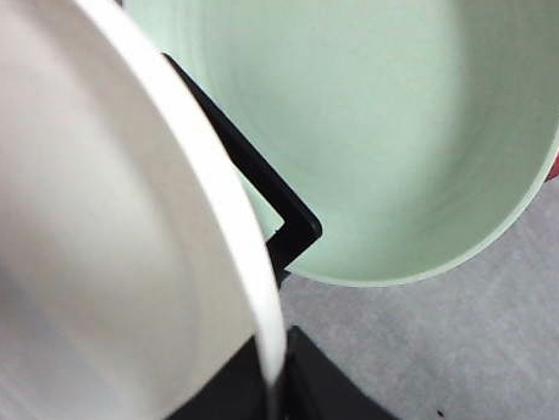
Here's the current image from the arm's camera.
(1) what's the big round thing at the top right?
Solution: a pale green bowl or dish
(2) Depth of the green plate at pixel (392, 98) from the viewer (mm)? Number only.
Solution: 223
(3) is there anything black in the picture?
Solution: yes, there is
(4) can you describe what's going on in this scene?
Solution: a pale green round dish sits on a grey surface, with a large curved white object very close to the camera on the left. a black angular piece sticks out between them, and there's a blurry dark shape at the bottom. a bit of something red just shows at the right edge.
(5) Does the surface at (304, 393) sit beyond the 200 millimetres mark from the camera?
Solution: No
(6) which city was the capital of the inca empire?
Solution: cusco
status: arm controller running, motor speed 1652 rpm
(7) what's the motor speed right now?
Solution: 1652 rpm
